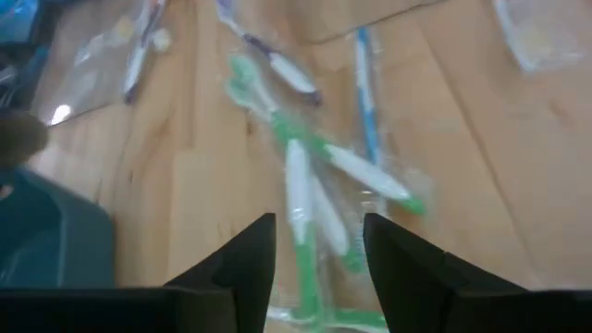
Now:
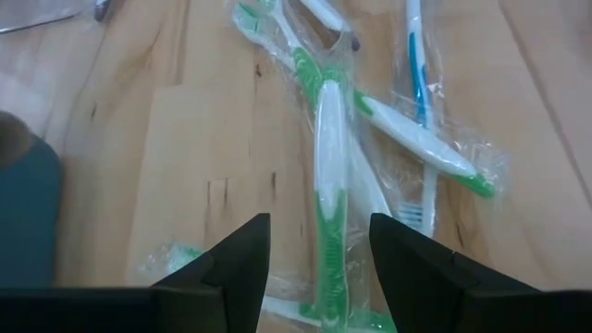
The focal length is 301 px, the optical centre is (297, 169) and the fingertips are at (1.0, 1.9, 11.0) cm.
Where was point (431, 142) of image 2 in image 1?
[378, 176]
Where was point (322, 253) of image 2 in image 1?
[299, 271]
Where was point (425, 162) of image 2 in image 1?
[375, 192]
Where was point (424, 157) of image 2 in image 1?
[372, 188]
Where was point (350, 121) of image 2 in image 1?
[313, 168]
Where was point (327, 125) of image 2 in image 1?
[296, 173]
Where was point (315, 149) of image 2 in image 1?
[289, 192]
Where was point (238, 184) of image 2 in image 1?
[240, 224]
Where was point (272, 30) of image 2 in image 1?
[255, 98]
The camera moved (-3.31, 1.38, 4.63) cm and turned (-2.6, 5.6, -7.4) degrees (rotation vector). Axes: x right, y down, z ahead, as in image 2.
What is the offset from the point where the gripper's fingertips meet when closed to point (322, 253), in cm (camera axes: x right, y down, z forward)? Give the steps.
In image 1: (299, 271)
Lens distortion: small
Without the rotation = (299, 271) rotated by (2.6, -5.6, 7.4) degrees = (258, 254)
Disparity in x = 258 − 322 = -64 px
Pixels from centre = 258 − 297 = -39 px
Depth = (focal length × move right − pixels from centre × move ahead) ÷ disparity = (301 × (-3.31) − (-39) × 4.63) ÷ (-64) = (-996.31 − (-180.57)) ÷ (-64) = -815.74 ÷ (-64) = 12.7 cm
Right of the camera = (x − centre x) × depth ÷ focal length = (322 − 297) × 12.7 ÷ 301 = 1.1 cm
Down from the camera = (y − centre y) × depth ÷ focal length = (253 − 169) × 12.7 ÷ 301 = 3.5 cm
Offset = (right, down, depth) − fingertips = (1.1, 3.5, 12.7) − (1.0, 1.9, 11.0) = (0.1, 1.6, 1.7) cm
Between the fingers? no
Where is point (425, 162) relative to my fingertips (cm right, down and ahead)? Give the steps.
In image 1: (375, 192)
Lens distortion: small
Without the rotation = (375, 192) rotated by (2.6, -5.6, 7.4) degrees = (342, 186)
Disparity in x = 342 − 425 = -83 px
Pixels from centre = 342 − 297 = 45 px
Depth = (focal length × move right − pixels from centre × move ahead) ÷ disparity = (301 × (-3.31) − 45 × 4.63) ÷ (-83) = (-996.31 − 208.35) ÷ (-83) = -1204.66 ÷ (-83) = 14.5 cm
Right of the camera = (x − centre x) × depth ÷ focal length = (425 − 297) × 14.5 ÷ 301 = 6.2 cm
Down from the camera = (y − centre y) × depth ÷ focal length = (162 − 169) × 14.5 ÷ 301 = -0.3 cm
Offset = (right, down, depth) − fingertips = (6.2, -0.3, 14.5) − (1.0, 1.9, 11.0) = (5.2, -2.2, 3.5) cm
Between the fingers? no
